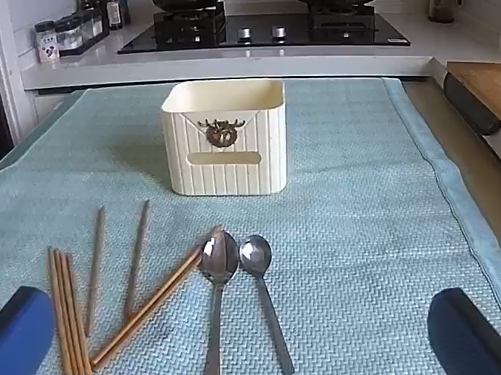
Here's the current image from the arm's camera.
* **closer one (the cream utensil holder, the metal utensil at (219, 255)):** The metal utensil
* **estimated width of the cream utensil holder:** 15.8 cm
